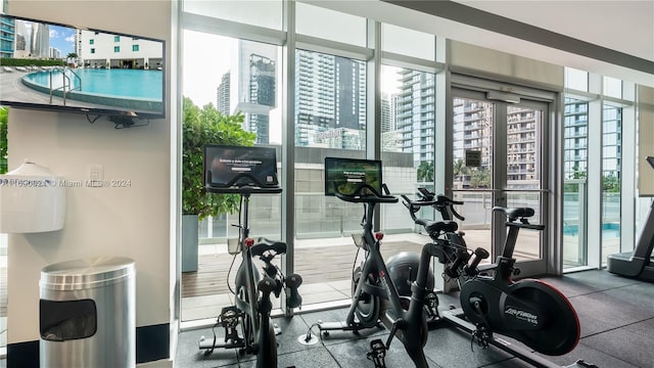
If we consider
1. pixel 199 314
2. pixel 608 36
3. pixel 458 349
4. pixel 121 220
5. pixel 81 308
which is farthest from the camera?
pixel 608 36

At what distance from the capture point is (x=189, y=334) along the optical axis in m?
2.82

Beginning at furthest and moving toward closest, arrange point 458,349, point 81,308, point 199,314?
point 199,314, point 458,349, point 81,308

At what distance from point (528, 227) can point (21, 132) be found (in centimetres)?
349

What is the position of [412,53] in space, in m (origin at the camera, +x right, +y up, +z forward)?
(1.04, 1.59, 3.80)

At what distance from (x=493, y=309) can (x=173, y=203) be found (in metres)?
2.63

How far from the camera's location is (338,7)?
288cm

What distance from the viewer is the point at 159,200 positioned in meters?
2.24

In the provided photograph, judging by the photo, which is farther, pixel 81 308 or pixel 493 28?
pixel 493 28

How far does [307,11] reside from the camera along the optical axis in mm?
3275

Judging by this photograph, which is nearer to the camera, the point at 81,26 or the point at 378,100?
the point at 81,26

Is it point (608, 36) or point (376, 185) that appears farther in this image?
point (608, 36)

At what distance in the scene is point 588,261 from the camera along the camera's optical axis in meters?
5.17

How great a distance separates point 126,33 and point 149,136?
0.71m

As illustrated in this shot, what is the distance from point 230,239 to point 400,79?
9.09 feet

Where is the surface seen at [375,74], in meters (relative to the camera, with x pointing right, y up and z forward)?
(0.55, 1.24, 3.52)

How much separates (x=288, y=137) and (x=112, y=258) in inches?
70.8

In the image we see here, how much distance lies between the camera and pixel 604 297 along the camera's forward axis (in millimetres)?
3797

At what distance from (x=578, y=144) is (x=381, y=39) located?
3.87 m

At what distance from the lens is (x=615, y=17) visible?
3.33 meters

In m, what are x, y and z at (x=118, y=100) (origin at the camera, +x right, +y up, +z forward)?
(-1.36, 0.54, 2.03)

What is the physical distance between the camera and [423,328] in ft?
7.09

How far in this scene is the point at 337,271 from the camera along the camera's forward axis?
3.85m
